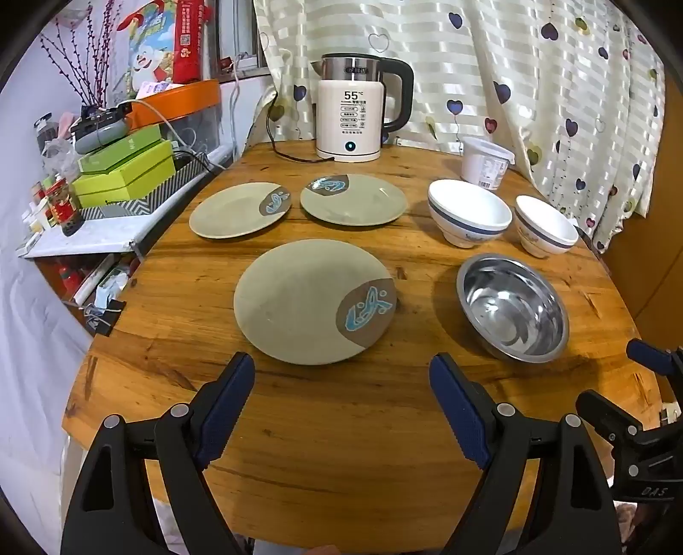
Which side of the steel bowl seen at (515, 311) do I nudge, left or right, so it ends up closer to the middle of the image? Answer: right
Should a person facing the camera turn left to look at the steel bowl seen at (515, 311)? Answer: yes
